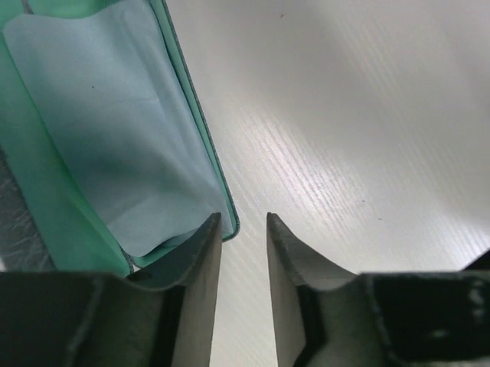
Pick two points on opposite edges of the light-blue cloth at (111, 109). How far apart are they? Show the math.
Physical span ≈ 12.9 cm
Endpoints: (76, 19), (163, 241)
Span in the image = √((163 - 76)² + (241 - 19)²) = 238 px
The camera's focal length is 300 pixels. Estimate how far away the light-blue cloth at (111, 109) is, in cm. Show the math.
Distance = focal length · physical span / span in the image = 300 · 12.9 / 238 = 16.3 cm
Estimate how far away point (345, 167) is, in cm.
20.2
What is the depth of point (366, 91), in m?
0.197
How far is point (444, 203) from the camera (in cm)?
21.9
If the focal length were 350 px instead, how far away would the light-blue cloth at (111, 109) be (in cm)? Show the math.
Distance = focal length · physical span / span in the image = 350 · 12.9 / 238 = 19.0 cm
